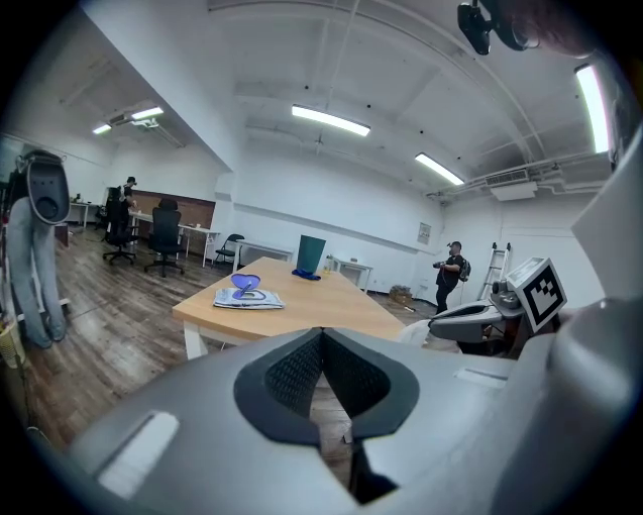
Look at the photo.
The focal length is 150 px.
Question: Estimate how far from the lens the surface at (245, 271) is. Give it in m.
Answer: 0.82

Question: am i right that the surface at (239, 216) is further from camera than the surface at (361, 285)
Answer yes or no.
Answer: no

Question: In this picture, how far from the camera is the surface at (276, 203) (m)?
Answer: 3.24

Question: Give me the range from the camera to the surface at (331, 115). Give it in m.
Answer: 1.68

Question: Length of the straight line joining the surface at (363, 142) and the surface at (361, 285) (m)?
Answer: 3.35

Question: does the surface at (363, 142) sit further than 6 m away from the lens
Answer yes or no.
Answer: no

